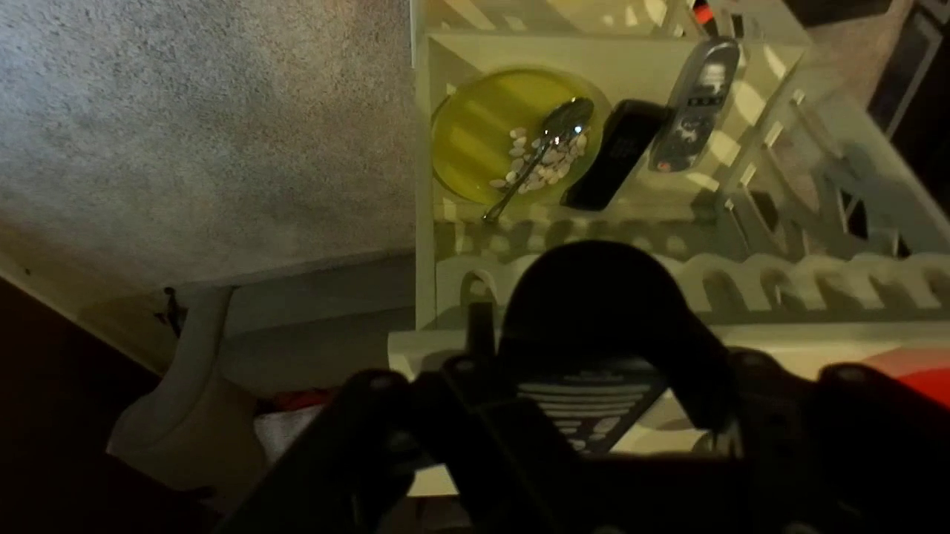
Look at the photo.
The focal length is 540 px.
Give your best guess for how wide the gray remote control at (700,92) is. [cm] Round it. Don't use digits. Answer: five centimetres
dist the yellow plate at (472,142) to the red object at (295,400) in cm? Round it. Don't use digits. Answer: one hundred seventy-four centimetres
